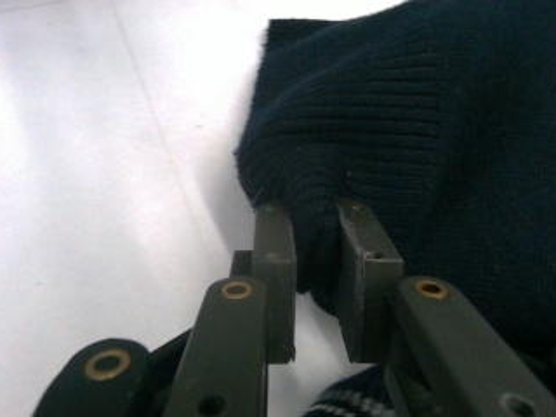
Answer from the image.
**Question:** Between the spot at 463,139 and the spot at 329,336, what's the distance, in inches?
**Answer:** 3.0 inches

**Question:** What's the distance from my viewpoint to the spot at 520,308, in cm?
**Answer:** 9.6 centimetres

